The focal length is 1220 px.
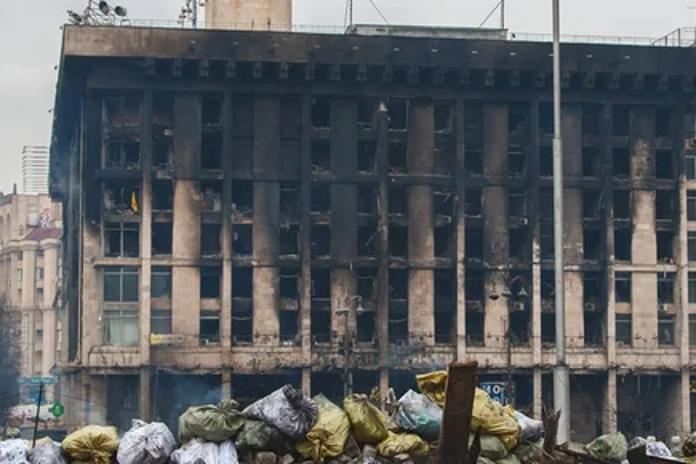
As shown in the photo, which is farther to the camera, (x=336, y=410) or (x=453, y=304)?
(x=453, y=304)

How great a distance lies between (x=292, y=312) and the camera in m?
58.8

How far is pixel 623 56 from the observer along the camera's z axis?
60.3 metres

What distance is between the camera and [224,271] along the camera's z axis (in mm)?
57894

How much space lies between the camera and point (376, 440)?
51.4ft

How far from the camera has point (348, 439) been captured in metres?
15.6

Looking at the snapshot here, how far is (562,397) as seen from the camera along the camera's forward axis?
19724mm

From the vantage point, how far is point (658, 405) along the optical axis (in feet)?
198

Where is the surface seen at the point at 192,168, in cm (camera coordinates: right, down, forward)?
(-743, -303, 5856)

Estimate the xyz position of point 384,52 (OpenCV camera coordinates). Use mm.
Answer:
(1784, -8728, 59032)

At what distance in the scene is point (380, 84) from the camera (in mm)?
59617

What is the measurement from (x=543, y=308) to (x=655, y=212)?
7697 mm

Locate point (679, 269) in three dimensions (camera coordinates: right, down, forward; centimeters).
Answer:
(1651, 188, 6048)

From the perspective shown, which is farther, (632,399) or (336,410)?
(632,399)

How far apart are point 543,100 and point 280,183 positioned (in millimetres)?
13770

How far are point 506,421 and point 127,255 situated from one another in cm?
4554

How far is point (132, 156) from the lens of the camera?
59687 millimetres

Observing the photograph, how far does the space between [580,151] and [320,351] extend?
16255 mm

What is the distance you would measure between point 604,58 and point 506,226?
31.6 ft

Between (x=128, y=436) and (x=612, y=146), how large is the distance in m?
48.8
